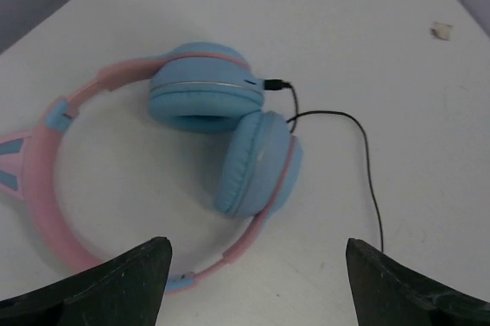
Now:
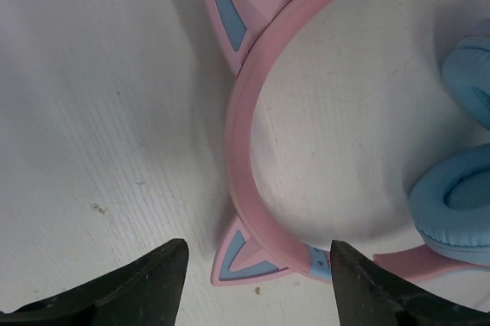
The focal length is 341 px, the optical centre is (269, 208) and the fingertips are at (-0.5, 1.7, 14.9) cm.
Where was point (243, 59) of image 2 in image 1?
[23, 191]
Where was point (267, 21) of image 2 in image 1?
[21, 164]
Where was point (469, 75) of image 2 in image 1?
[165, 112]
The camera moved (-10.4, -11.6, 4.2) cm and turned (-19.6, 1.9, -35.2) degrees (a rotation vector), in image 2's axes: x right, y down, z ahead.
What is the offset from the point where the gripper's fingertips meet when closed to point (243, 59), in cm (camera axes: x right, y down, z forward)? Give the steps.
In image 1: (23, 191)
Lens distortion: small
Without the rotation = (23, 191) rotated by (19.6, -1.9, 35.2) degrees = (68, -105)
Disparity in x = 68 - 243 = -175 px
Pixels from centre = 68 - 269 = -201 px
Depth = (focal length × move right - pixels from centre × move ahead) / disparity = (341 × (-10.4) - (-201) × 4.2) / (-175) = (-3546.4 - (-844.2)) / (-175) = -2702.2 / (-175) = 15.4 cm
Right of the camera = (x - centre x) × depth / focal length = (243 - 269) × 15.4 / 341 = -1.2 cm
Down from the camera = (y - centre y) × depth / focal length = (59 - 208) × 15.4 / 341 = -6.7 cm
Offset = (right, down, depth) - fingertips = (-1.2, -6.7, 15.4) - (-0.5, 1.7, 14.9) = (-0.7, -8.4, 0.5) cm
Is that point where the fingertips would close? no
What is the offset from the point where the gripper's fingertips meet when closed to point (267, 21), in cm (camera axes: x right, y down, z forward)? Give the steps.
In image 1: (21, 164)
Lens distortion: small
Without the rotation = (21, 164) rotated by (19.6, -1.9, 35.2) degrees = (79, -142)
Disparity in x = 79 - 267 = -188 px
Pixels from centre = 79 - 269 = -190 px
Depth = (focal length × move right - pixels from centre × move ahead) / disparity = (341 × (-10.4) - (-190) × 4.2) / (-188) = (-3546.4 - (-798)) / (-188) = -2748.4 / (-188) = 14.6 cm
Right of the camera = (x - centre x) × depth / focal length = (267 - 269) × 14.6 / 341 = -0.1 cm
Down from the camera = (y - centre y) × depth / focal length = (21 - 208) × 14.6 / 341 = -8.0 cm
Offset = (right, down, depth) - fingertips = (-0.1, -8.0, 14.6) - (-0.5, 1.7, 14.9) = (0.4, -9.7, -0.3) cm
Is that point where the fingertips would close? no
